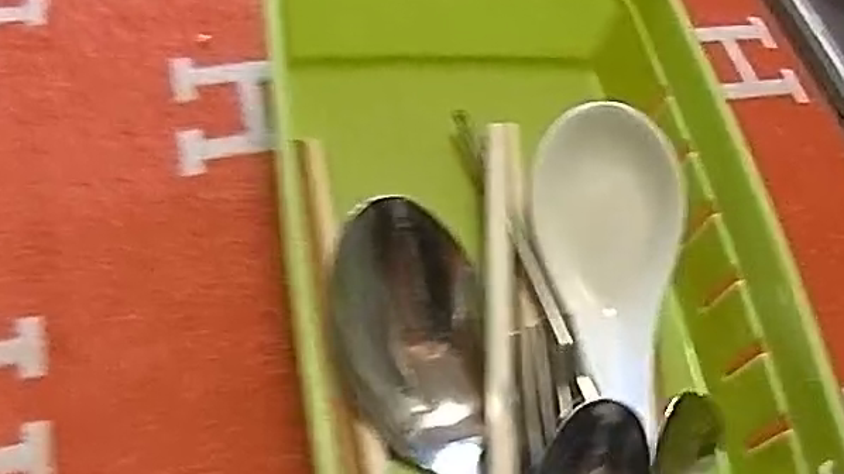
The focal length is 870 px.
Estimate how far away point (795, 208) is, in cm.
27.9
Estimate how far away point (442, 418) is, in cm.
19.9
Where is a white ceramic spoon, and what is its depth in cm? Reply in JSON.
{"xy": [604, 172], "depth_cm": 22.9}
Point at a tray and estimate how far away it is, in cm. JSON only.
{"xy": [400, 33], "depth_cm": 25.1}
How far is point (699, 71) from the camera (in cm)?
22.9
